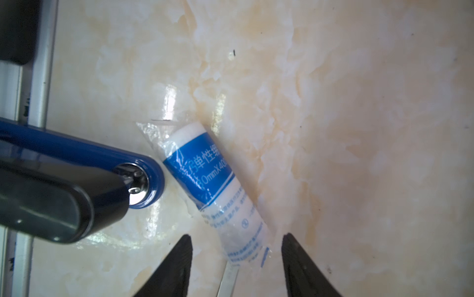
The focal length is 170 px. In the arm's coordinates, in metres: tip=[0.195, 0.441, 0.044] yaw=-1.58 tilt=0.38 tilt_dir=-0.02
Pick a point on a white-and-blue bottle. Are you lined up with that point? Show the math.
White-and-blue bottle: at (213, 185)
Where the gripper would land: (233, 239)
Offset right in the picture ≈ -0.011 m
Offset up in the picture ≈ 0.031 m
Picture right, in the arm's axes = (cos(yaw), sin(yaw)) = (cos(-1.58), sin(-1.58)) = (-0.009, -1.000)
Picture up, in the arm's axes = (-sin(yaw), cos(yaw)) = (1.000, -0.009)
Move = offset right · picture right + offset up · picture up = -0.011 · (-0.009, -1.000) + 0.031 · (1.000, -0.009) = (0.031, 0.011) m
Goal = tip + move = (0.195, 0.441) + (0.031, 0.011) = (0.226, 0.452) m
Distance to move = √(0.031² + 0.011²) = 0.033 m
Lined up (within 0.02 m)? 0.033 ≥ 0.02, so no
